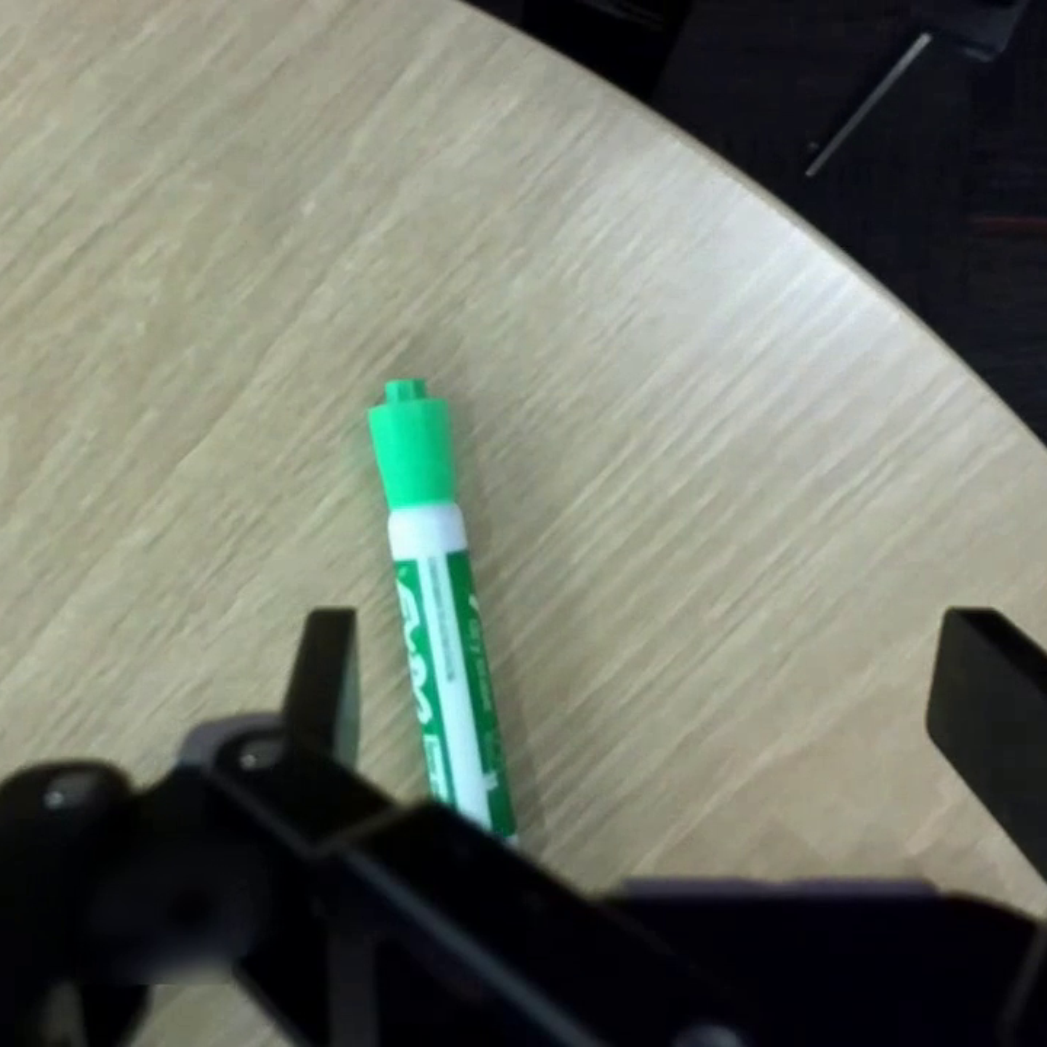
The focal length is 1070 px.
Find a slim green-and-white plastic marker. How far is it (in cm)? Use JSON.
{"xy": [447, 627], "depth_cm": 22.1}
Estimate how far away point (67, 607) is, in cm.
23.6
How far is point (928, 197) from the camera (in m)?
0.960
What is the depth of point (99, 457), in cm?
23.5
